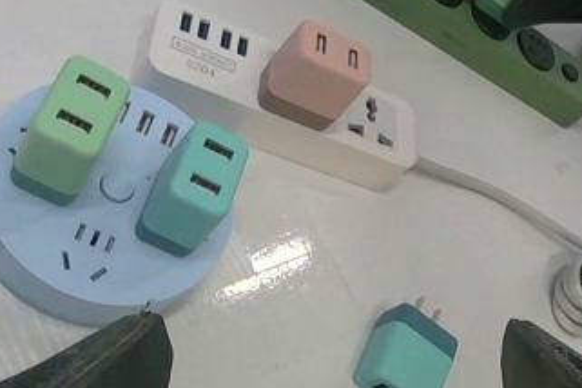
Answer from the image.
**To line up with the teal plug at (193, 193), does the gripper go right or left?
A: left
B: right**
A: left

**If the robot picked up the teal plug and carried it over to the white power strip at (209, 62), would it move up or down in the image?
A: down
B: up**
B: up

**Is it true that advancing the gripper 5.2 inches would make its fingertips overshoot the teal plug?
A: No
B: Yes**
B: Yes

